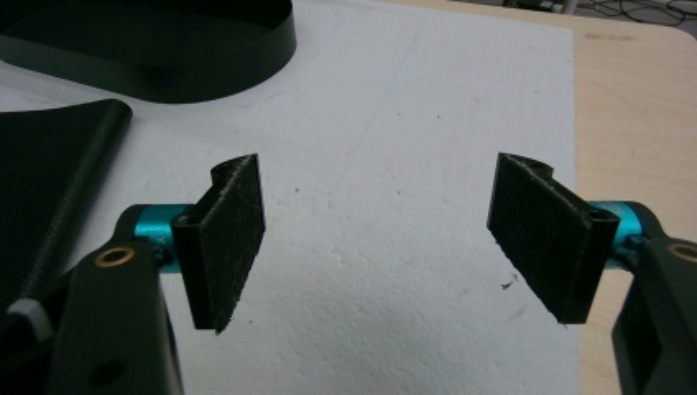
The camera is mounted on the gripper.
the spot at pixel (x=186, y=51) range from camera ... 30.3 centimetres
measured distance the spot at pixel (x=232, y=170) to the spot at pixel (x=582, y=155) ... 20.4 centimetres
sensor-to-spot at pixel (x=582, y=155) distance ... 20.8 centimetres
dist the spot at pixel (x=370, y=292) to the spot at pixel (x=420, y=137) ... 10.8 centimetres
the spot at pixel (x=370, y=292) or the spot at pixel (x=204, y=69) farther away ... the spot at pixel (x=204, y=69)
